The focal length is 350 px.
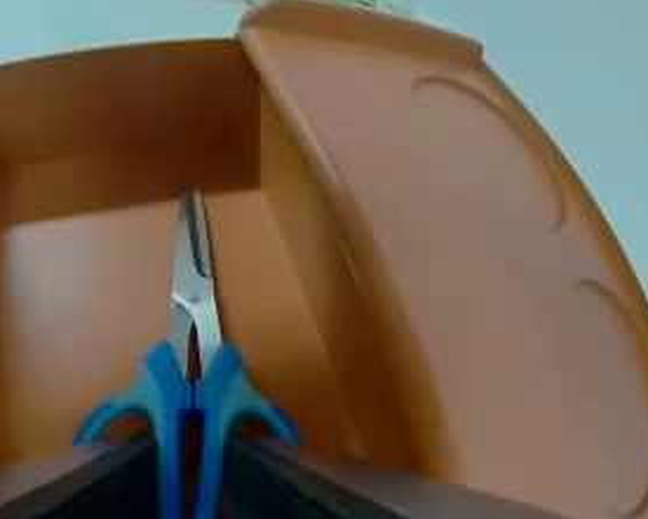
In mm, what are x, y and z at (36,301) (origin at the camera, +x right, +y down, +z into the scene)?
(-102, 16, 99)

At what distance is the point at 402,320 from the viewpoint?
95mm

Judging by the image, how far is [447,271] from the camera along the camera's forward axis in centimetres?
11.0

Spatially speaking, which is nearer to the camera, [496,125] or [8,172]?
[8,172]

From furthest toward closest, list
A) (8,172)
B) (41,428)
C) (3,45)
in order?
1. (3,45)
2. (8,172)
3. (41,428)

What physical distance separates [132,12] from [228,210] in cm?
21.2

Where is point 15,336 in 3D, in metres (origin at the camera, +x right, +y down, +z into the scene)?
(-0.105, 0.029, 0.090)

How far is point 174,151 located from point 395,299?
122 millimetres

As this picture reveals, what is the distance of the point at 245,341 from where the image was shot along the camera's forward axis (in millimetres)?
130

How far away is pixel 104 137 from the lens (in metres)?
0.13

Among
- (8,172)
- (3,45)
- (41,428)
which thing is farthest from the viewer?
(3,45)

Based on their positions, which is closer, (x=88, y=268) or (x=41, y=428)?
(x=41, y=428)

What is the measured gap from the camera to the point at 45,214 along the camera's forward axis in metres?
0.11

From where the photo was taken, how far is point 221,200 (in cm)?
15.5

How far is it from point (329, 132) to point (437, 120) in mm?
57

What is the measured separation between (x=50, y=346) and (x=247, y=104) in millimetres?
135

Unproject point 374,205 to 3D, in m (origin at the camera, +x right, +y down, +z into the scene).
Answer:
(0.015, -0.016, 0.110)

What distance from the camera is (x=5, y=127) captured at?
0.324 ft

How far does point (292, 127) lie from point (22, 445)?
0.14 m

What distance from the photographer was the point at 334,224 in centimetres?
11.0

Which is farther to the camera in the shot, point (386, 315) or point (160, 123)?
point (160, 123)

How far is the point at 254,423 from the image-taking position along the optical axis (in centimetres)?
10.4

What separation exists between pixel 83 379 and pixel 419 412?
10.3cm
